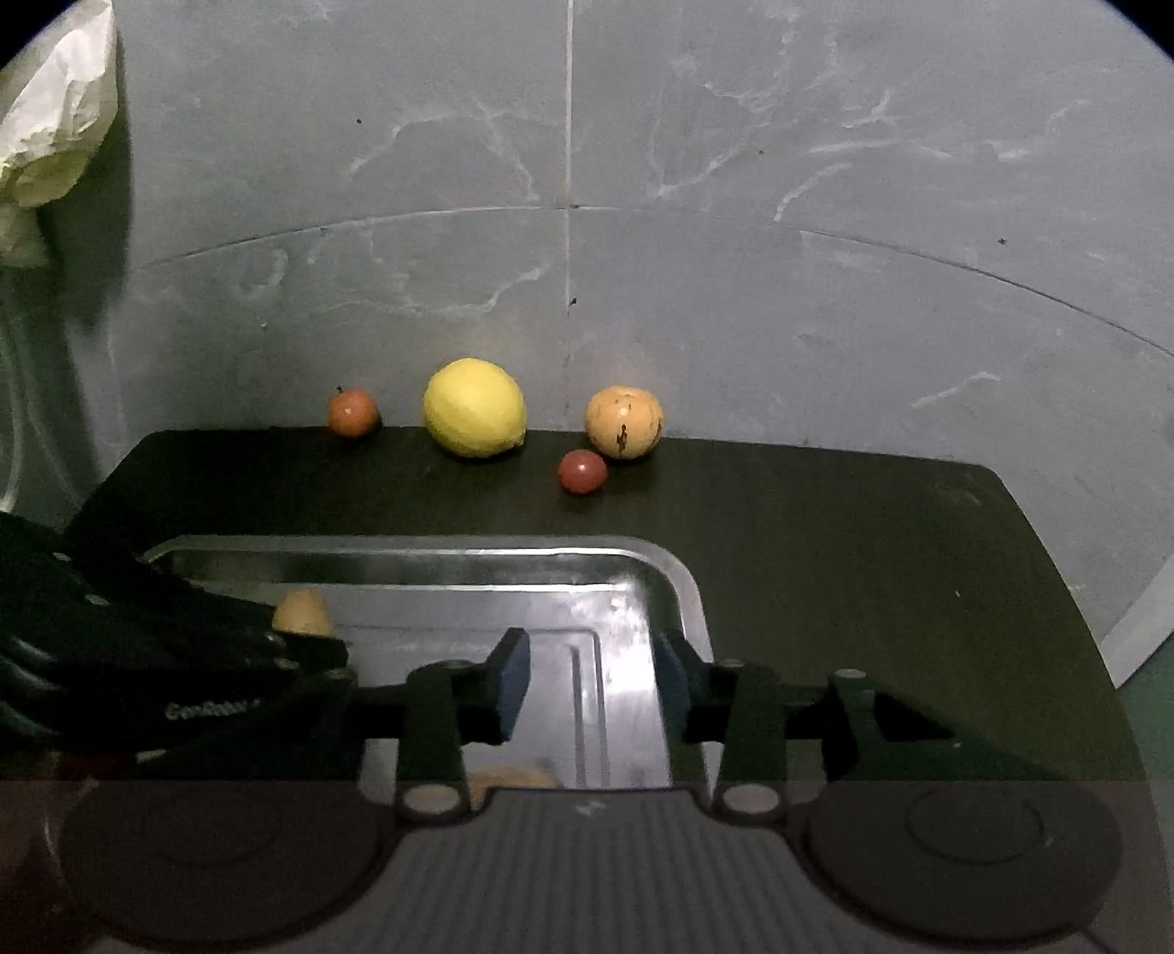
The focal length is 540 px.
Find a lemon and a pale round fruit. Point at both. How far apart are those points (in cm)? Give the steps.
Lemon: at (475, 409), depth: about 28.1 cm
Pale round fruit: at (625, 419), depth: about 28.7 cm
Difference in the image plane: about 8.0 cm
Depth difference = 28.7 - 28.1 = 0.6 cm
Distance = sqrt(difference in the image plane^2 + depth difference^2) = sqrt(8.0^2 + 0.6^2) = 8.0 cm
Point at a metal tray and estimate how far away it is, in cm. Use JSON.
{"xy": [409, 601], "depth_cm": 22.5}
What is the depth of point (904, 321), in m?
0.284
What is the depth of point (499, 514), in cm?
27.6
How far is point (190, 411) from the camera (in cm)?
34.6
